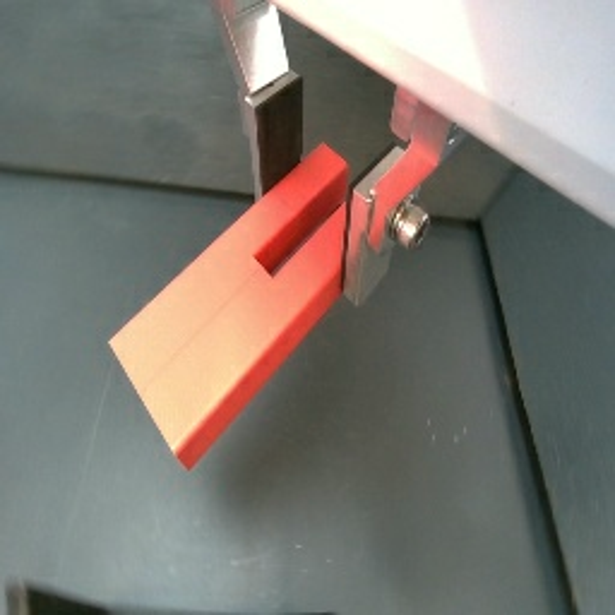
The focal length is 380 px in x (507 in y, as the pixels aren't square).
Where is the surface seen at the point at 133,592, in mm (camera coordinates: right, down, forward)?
(-79, 102, 177)

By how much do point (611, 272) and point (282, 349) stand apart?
20.9 centimetres

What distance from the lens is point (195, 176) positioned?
11.15 inches

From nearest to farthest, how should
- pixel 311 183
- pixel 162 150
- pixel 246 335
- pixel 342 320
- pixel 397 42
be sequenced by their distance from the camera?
1. pixel 397 42
2. pixel 246 335
3. pixel 311 183
4. pixel 342 320
5. pixel 162 150

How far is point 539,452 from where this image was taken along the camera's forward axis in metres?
0.21

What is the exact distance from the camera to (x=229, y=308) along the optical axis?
124 mm

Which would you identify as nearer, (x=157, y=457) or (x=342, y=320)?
(x=157, y=457)

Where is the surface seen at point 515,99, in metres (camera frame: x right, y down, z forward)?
(0.035, -0.025, 0.061)

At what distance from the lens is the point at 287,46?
0.27 m

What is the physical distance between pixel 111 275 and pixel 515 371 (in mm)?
274

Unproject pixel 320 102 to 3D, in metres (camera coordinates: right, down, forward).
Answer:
(0.015, -0.112, 0.272)

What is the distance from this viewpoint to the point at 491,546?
0.20m

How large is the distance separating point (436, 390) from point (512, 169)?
0.486 ft

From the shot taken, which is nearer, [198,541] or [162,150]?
[198,541]

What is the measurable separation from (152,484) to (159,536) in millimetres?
21

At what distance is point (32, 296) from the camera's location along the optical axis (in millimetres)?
243

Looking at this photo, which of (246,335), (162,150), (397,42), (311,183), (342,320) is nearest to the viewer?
(397,42)

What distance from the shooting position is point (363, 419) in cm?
22.2

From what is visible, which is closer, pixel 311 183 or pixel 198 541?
pixel 311 183

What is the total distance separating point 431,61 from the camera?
6.8 centimetres

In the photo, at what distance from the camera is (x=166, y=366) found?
11.6 centimetres

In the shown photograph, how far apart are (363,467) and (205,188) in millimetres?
189

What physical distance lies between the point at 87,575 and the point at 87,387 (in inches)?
3.03
